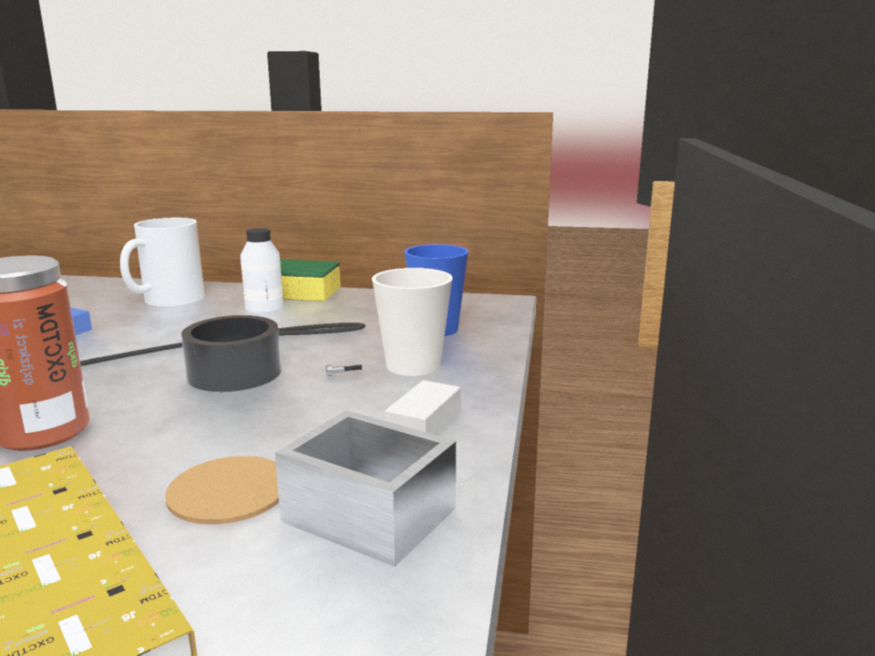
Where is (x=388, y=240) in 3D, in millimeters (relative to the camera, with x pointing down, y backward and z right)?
(-136, -1107, -75)

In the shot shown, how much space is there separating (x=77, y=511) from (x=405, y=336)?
1.117 feet

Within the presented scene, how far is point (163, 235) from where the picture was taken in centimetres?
93.2

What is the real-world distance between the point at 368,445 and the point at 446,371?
235 mm

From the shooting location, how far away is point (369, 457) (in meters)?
0.52

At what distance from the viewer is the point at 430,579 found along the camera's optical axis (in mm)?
431

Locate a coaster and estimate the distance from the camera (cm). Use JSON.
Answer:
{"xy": [224, 490], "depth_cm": 51.8}

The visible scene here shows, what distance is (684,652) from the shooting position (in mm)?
725

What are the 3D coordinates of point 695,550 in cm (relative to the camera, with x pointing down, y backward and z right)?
(21.6, -69.5, 25.0)

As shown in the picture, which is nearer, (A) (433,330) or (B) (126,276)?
(A) (433,330)

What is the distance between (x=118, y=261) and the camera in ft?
3.92

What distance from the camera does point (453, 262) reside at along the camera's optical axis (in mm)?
810

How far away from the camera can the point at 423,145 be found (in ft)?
3.45

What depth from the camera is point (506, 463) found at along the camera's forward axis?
56.2 cm

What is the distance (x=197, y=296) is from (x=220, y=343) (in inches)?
13.00

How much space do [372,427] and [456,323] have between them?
0.35m

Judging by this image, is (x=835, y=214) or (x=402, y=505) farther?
(x=402, y=505)

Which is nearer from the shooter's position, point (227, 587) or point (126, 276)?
point (227, 587)
